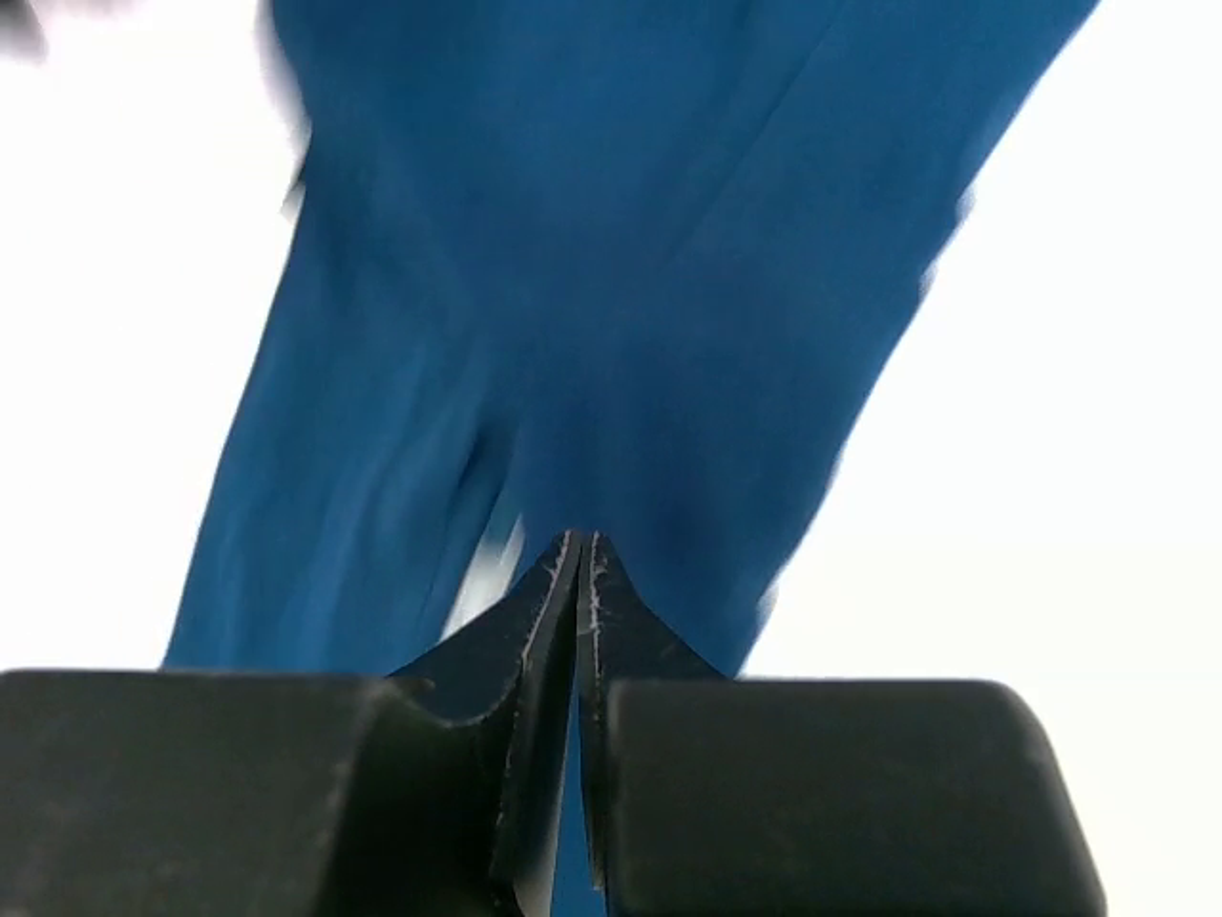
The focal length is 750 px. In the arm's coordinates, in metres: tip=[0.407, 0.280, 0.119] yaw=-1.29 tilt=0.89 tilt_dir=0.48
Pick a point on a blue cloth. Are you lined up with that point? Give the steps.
Blue cloth: pixel (617, 247)
Going straight down, the gripper lands at: (658, 516)
Error right in the picture: about -0.013 m
Error up in the picture: about 0.083 m
Picture right, in the arm's axes = (cos(yaw), sin(yaw)) = (cos(-1.29), sin(-1.29)) = (0.277, -0.961)
Picture up, in the arm's axes = (-sin(yaw), cos(yaw)) = (0.961, 0.277)
Move = error right * picture right + error up * picture up = -0.013 * (0.277, -0.961) + 0.083 * (0.961, 0.277) = (0.076, 0.035) m
Target = tip + move = (0.407, 0.280) + (0.076, 0.035) = (0.483, 0.315) m
Length of the move = sqrt(0.076^2 + 0.035^2) = 0.084 m
Lined up (within 0.02 m)? 0.084 >= 0.02, so no
